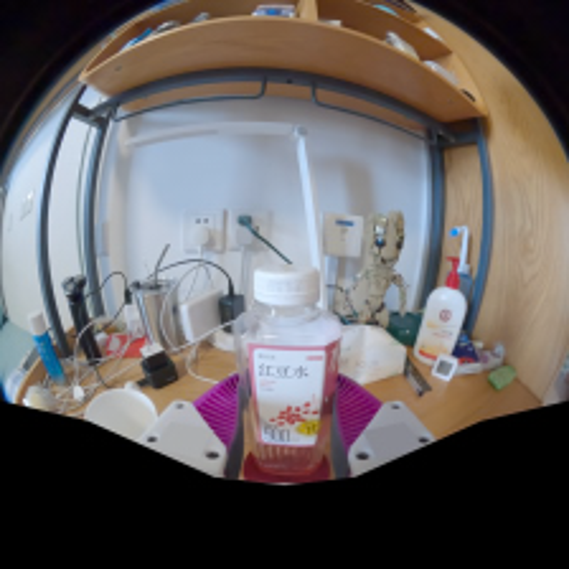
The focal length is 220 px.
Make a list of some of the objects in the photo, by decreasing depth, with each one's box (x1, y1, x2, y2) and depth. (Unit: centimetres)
- black power adapter: [218, 290, 244, 333], 35.1 cm
- robot figurine: [345, 211, 406, 328], 31.6 cm
- white tissue pack: [340, 325, 406, 384], 29.1 cm
- stainless steel tumbler: [132, 279, 185, 351], 29.0 cm
- white pump bottle: [414, 257, 467, 366], 28.7 cm
- small white digital thermometer: [432, 356, 460, 381], 27.5 cm
- black power adapter: [140, 343, 178, 389], 25.6 cm

